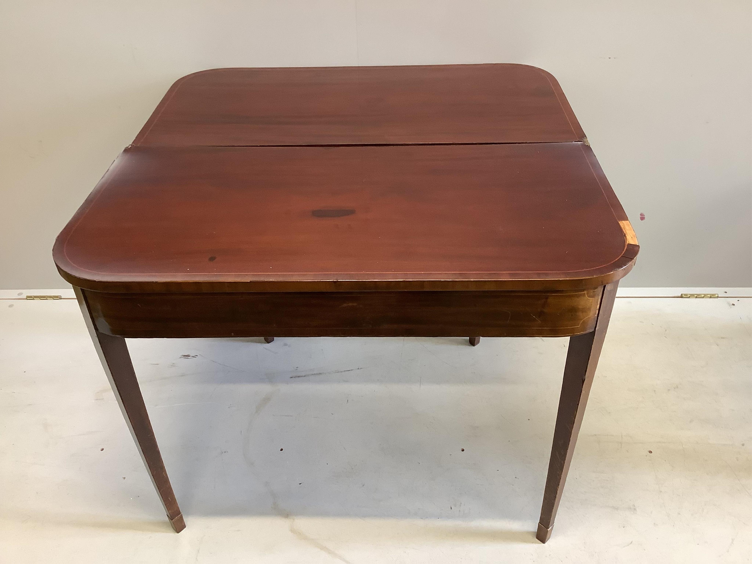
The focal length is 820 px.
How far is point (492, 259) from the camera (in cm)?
121.6
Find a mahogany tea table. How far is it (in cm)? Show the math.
Pixel: (351, 222)
Edges: (62, 231), (626, 218)
Span in pixels = sqrt((626 - 62)^2 + (231 - 218)^2) = 564 px
Real span: about 91.2 cm
Distance from the camera = focal length * real span / span in pixels = 820 * 91.2 / 564 = 132.6 cm
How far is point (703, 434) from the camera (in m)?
1.80
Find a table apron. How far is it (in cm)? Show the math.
Pixel: (346, 314)
Edges: (94, 314), (598, 307)
Span in pixels = sqrt((598 - 94)^2 + (314 - 307)^2) = 504 px
Real span: about 76.9 cm
Distance from the camera = focal length * real span / span in pixels = 820 * 76.9 / 504 = 125.1 cm
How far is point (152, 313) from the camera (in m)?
1.26
